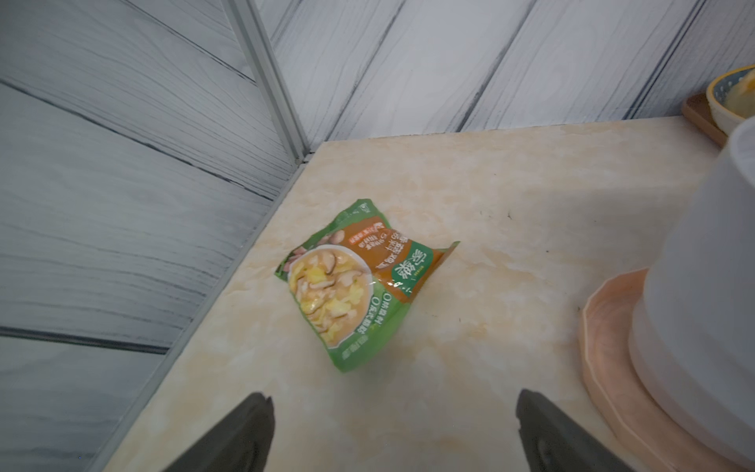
(1) How far in front of the end effector tip, along its axis, is the green soup packet @ (358,286) (cm)?
Solution: 11.8
(2) I need to line up with the green soup packet @ (358,286). How far sideways (cm)?
Solution: left: 2.2
